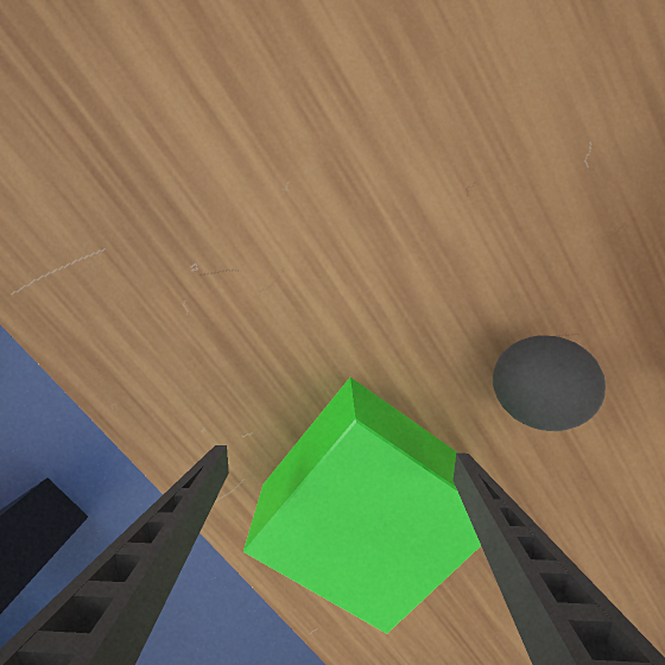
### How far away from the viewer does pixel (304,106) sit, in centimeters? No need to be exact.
13 cm

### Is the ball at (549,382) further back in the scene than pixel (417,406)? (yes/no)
No

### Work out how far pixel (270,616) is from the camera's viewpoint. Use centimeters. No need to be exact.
121 cm

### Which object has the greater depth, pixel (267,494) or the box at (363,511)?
Pixel (267,494)

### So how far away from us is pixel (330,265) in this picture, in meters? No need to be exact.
0.15 m

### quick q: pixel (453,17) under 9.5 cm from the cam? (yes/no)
No

